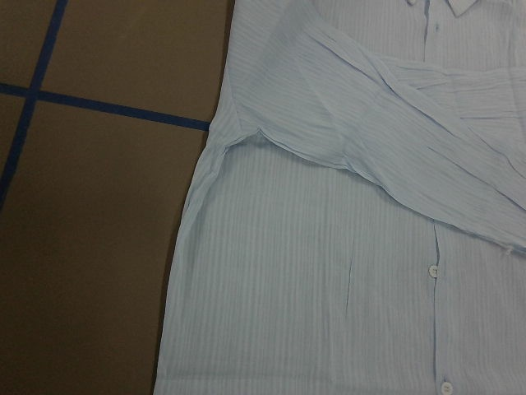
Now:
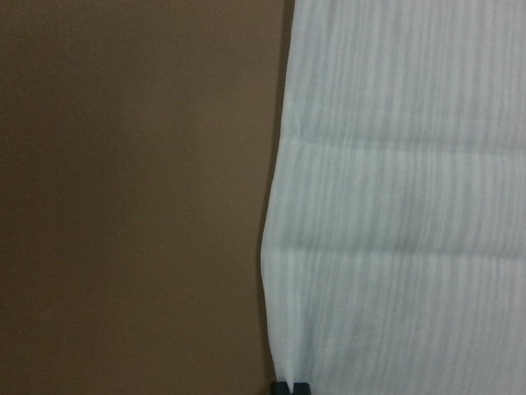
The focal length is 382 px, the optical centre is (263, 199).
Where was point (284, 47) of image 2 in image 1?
[160, 327]
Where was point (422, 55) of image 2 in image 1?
[226, 330]
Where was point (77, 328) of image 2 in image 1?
out of view
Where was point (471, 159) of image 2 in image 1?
[247, 381]
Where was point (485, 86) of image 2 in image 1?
[253, 345]
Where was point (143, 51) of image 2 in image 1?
[84, 330]
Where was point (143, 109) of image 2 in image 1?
[82, 363]
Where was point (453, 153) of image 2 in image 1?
[239, 379]
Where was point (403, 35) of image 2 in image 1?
[217, 321]
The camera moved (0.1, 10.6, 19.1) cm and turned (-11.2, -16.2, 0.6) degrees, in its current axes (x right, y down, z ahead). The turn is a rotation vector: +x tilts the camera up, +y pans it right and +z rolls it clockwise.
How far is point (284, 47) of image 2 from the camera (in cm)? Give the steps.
In image 1: (160, 327)
Lens distortion: small
Corrected for the turn = (160, 327) rotated by (11.2, 16.2, -0.6) degrees = (274, 245)
Parallax in y = 245 − 47 = 198 px
Pixels from centre = 245 − 199 = 46 px
Depth = (focal length × move down − pixels from centre × move ahead) / parallax = (382 × 10.6 − 46 × 19.1) / 198 = (4049.2 − 878.6) / 198 = 3170.6 / 198 = 16.0 cm
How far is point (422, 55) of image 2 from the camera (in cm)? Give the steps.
In image 1: (226, 330)
Lens distortion: small
Corrected for the turn = (226, 330) rotated by (11.2, 16.2, -0.6) degrees = (335, 251)
Parallax in y = 251 − 55 = 196 px
Pixels from centre = 251 − 199 = 52 px
Depth = (focal length × move down − pixels from centre × move ahead) / parallax = (382 × 10.6 − 52 × 19.1) / 196 = (4049.2 − 993.2) / 196 = 3056 / 196 = 15.6 cm
